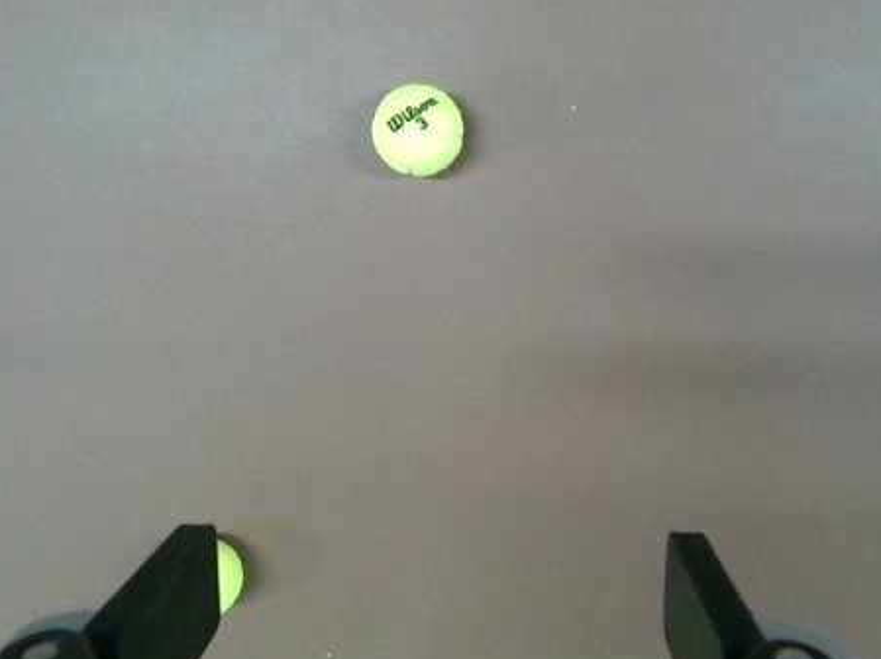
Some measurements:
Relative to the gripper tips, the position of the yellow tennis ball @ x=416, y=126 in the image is higher.
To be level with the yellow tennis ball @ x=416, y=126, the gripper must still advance 0.401 meters.
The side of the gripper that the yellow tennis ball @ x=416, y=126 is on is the left.
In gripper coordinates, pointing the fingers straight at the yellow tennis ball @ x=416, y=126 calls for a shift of 0.044 meters to the left and 0.144 meters up.
